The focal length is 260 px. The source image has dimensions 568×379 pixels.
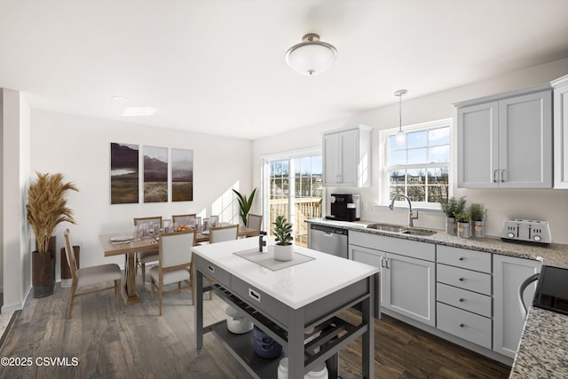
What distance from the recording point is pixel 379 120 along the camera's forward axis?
3566 millimetres

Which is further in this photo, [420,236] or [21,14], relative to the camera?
[420,236]

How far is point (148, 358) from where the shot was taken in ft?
7.11

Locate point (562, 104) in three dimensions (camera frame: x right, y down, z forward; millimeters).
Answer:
(2085, -638, 1914)

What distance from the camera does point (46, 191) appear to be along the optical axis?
3.25 m

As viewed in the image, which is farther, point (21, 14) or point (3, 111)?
point (3, 111)

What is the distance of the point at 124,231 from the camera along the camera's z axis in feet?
14.3

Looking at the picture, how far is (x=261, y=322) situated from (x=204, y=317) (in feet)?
5.31

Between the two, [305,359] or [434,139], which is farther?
[434,139]

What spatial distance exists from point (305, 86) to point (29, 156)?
393cm

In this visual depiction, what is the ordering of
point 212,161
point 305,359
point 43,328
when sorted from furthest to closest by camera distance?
point 212,161 → point 43,328 → point 305,359

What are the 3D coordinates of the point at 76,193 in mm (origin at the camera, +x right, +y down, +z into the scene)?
(-3222, 55, 3971)

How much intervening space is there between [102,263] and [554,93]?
5822 millimetres

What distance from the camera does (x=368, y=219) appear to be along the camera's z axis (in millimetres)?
3656

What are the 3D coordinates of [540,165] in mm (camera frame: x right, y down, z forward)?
(2113, -198, 2107)

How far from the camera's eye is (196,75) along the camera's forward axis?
256 centimetres

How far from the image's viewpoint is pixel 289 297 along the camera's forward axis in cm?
122

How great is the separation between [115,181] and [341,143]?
374 centimetres

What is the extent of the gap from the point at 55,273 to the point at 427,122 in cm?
546

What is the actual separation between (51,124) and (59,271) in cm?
218

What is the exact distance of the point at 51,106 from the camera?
11.5 feet

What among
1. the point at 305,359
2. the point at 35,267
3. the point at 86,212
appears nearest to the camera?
the point at 305,359

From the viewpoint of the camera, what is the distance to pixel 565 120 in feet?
6.15
